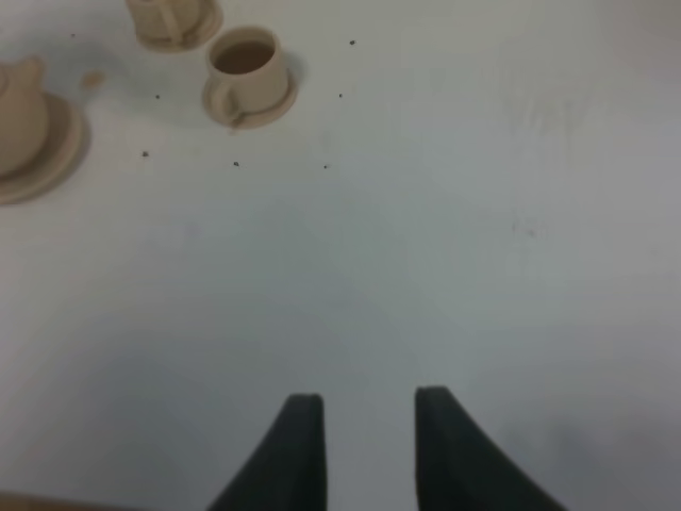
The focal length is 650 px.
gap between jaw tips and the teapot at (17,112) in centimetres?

42.3

